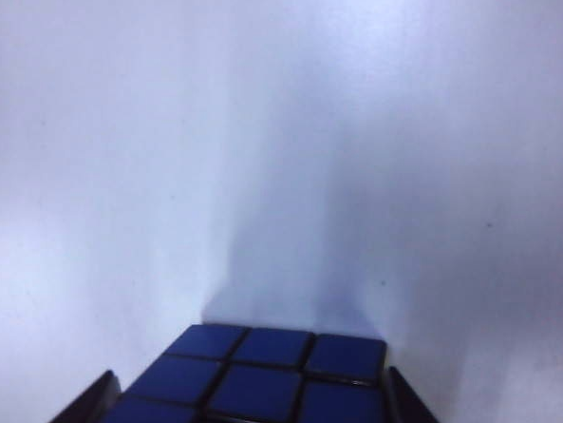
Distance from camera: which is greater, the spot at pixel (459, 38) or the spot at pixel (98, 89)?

The spot at pixel (98, 89).

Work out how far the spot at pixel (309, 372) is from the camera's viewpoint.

10.2 centimeters.

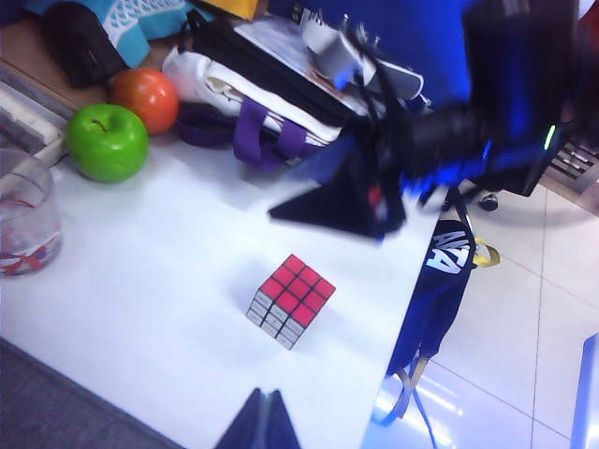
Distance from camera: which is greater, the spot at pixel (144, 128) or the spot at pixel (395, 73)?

The spot at pixel (395, 73).

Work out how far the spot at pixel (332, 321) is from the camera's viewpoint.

45.9 centimeters.

